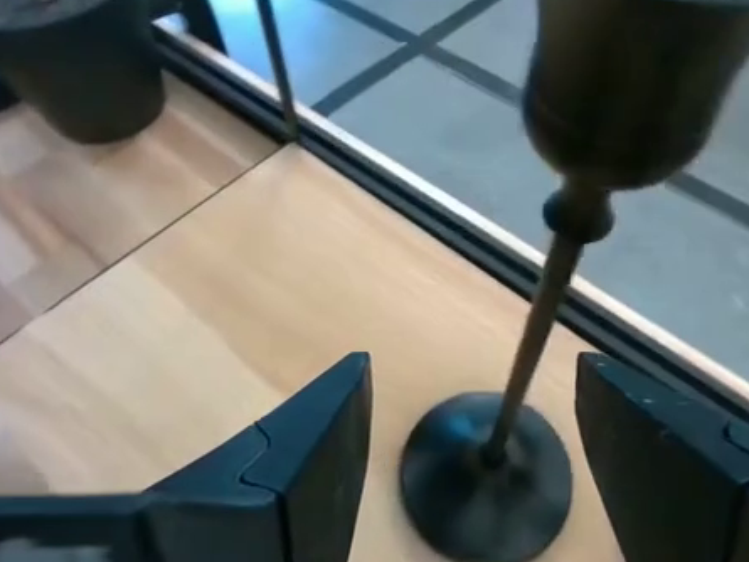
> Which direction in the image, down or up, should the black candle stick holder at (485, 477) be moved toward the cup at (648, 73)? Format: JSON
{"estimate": "up"}
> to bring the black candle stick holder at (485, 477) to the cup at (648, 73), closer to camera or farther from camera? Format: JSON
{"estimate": "closer"}
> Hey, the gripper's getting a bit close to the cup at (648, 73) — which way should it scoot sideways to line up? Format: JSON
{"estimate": "right"}
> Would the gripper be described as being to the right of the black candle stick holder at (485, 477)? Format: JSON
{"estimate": false}
